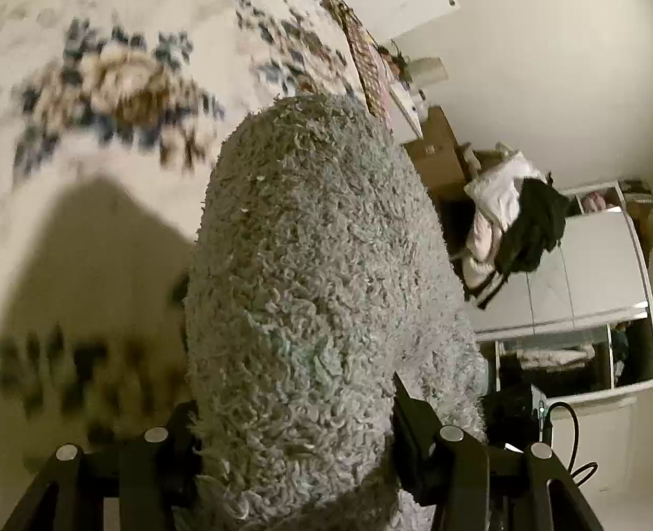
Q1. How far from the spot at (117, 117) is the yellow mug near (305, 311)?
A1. The camera can't see the yellow mug from here.

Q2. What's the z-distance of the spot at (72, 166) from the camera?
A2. 0.177 meters

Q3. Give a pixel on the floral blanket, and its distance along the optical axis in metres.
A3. (53, 152), 0.163 meters

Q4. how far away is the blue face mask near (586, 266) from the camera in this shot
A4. The camera can't see the blue face mask from here.

